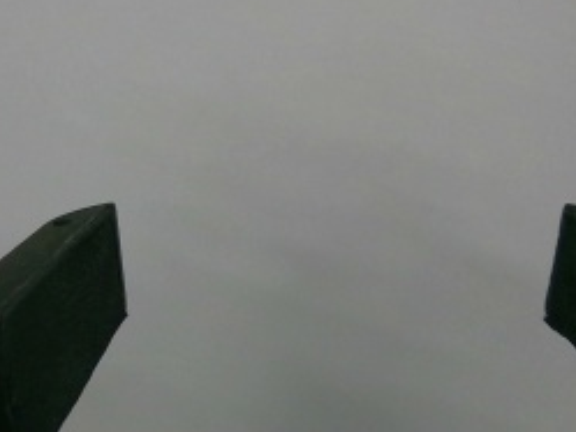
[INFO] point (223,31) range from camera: 9 inches.
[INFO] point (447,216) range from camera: 7 inches.
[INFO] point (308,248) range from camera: 7 inches.
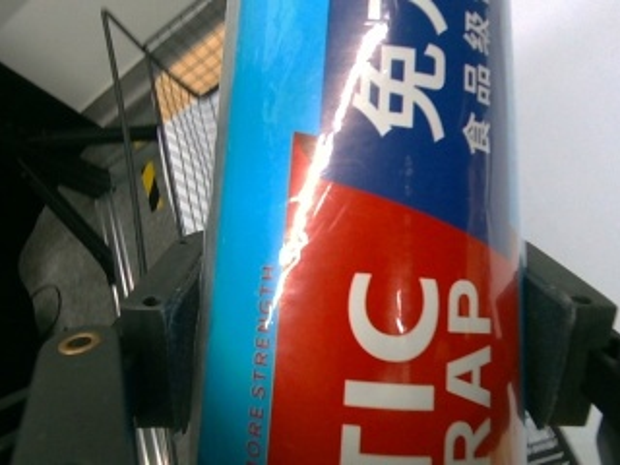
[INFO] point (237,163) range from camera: 3 inches.
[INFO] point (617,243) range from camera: 9 inches.
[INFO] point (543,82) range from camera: 11 inches.
